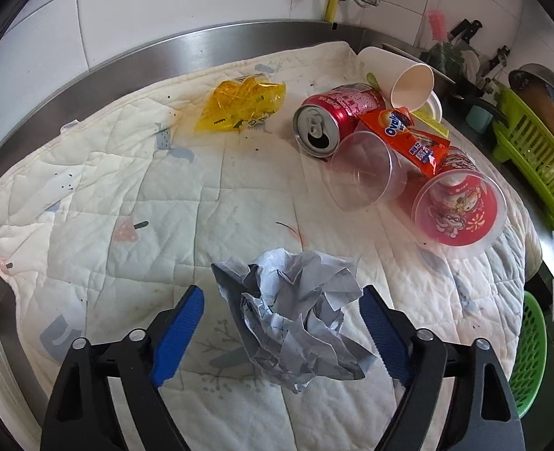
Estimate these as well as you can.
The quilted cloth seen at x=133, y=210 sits 17 cm from the camera.
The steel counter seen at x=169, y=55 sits 17 cm from the camera.
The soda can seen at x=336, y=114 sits 17 cm from the camera.
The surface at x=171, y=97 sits 21 cm from the camera.
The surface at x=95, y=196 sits 17 cm from the camera.
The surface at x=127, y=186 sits 19 cm from the camera.
